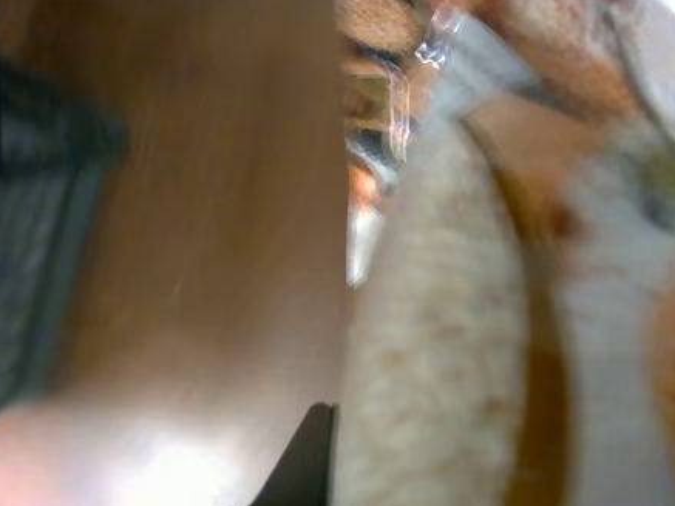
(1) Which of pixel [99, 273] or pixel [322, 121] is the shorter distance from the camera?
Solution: pixel [322, 121]
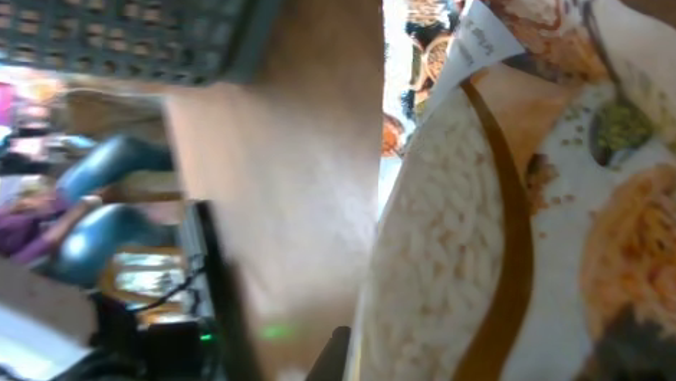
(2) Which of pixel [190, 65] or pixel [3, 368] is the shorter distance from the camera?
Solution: pixel [3, 368]
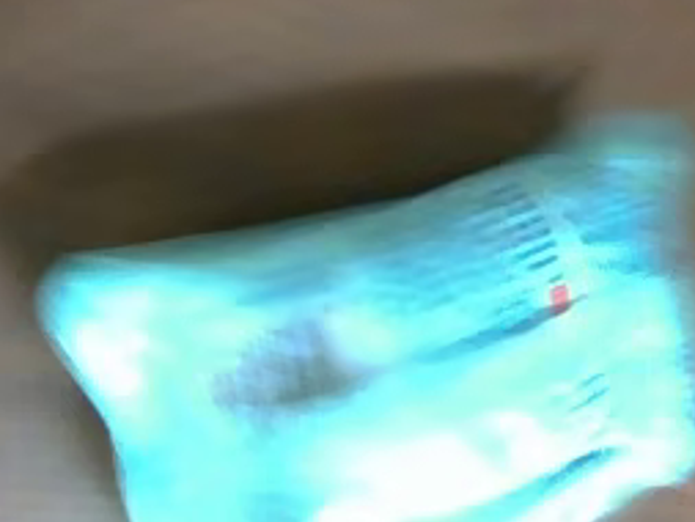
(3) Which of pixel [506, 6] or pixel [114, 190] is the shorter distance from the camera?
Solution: pixel [114, 190]
